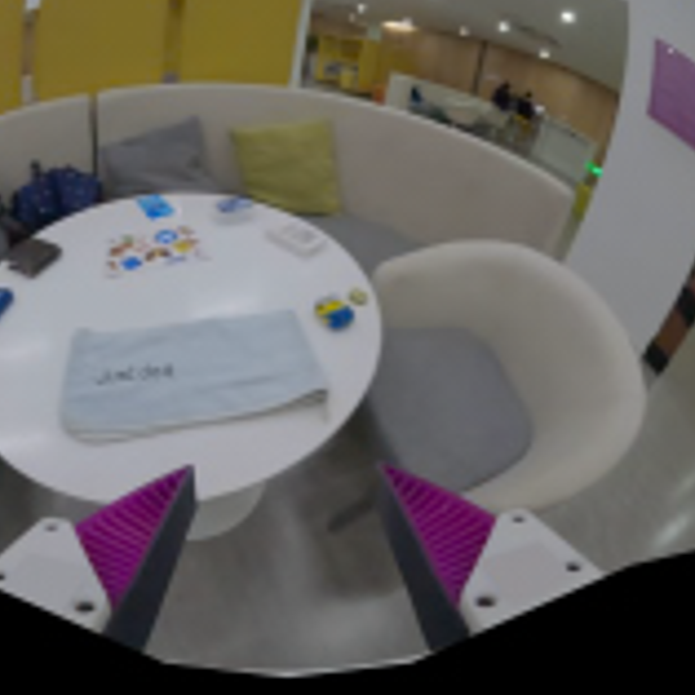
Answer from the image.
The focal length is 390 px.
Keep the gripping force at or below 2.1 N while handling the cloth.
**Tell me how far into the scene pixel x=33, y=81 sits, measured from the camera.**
2.8 feet

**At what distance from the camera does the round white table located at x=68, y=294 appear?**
1.9 feet

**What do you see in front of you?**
I see a round white table with a folded pale cloth and several small items on it, a curved bench with cushions behind it, and a rounded chair to the right.

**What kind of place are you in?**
I am in an indoor lounge-style seating area with a curved bench.

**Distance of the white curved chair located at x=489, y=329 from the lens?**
3.4 feet

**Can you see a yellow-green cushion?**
Yes, there is a yellow-green cushion on the curved bench.

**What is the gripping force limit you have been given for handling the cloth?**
The gripping force limit is 2.1 N.

